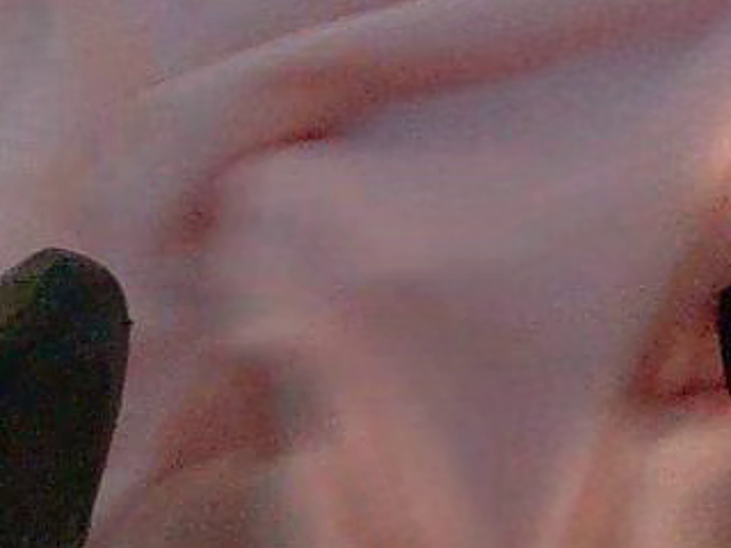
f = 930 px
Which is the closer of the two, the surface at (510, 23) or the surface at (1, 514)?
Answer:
the surface at (1, 514)
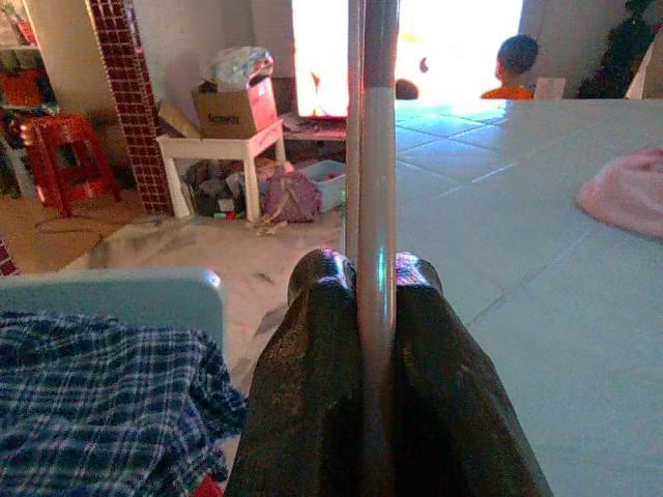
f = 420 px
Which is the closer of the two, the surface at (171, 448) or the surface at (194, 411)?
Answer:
the surface at (171, 448)
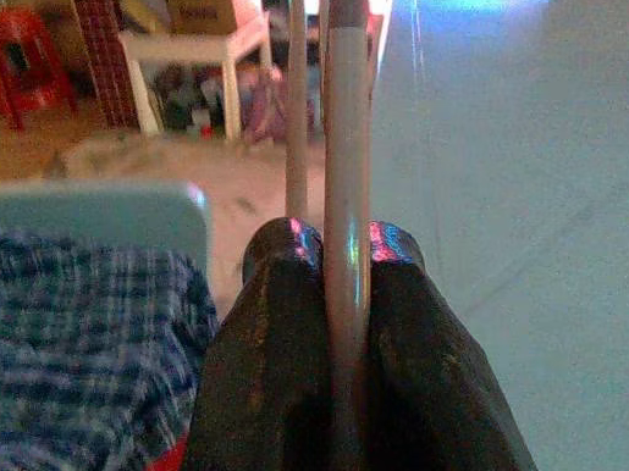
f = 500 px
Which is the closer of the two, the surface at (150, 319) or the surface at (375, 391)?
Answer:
the surface at (375, 391)
